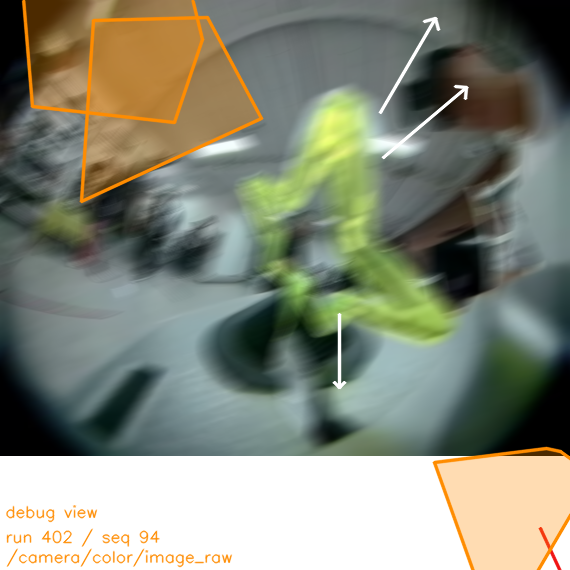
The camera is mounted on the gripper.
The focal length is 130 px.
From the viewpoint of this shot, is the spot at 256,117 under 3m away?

yep

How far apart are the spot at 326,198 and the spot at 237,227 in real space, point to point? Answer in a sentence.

The spot at 326,198 and the spot at 237,227 sit about 2.97m from each other.

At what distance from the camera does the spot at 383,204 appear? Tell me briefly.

The scene depth at the spot at 383,204 is 3.05m.

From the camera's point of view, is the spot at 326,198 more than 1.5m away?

yep

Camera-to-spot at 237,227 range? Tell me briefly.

The spot at 237,227 appears at a camera distance of 4.38m.

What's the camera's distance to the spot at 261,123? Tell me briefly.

The spot at 261,123 sits 1.83m from the camera.

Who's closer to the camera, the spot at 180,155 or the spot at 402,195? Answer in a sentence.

Of the spot at 180,155 and the spot at 402,195, the one in front from the camera's view is the spot at 402,195.

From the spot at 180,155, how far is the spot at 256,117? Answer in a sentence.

Going straight from the spot at 180,155 to the spot at 256,117 covers 2.70m.

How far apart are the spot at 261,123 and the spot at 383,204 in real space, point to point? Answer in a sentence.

The real-world distance between the spot at 261,123 and the spot at 383,204 is approximately 3.37m.

